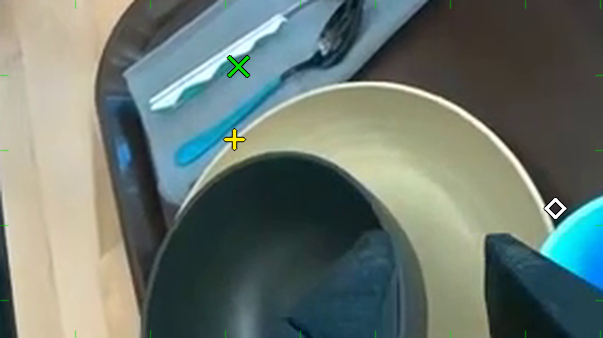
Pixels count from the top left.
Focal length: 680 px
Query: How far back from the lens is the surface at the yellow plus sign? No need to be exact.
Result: Close to 418 millimetres.
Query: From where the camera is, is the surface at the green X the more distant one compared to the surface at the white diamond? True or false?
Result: True.
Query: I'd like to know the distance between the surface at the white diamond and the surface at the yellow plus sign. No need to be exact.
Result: Looks like 191 millimetres.
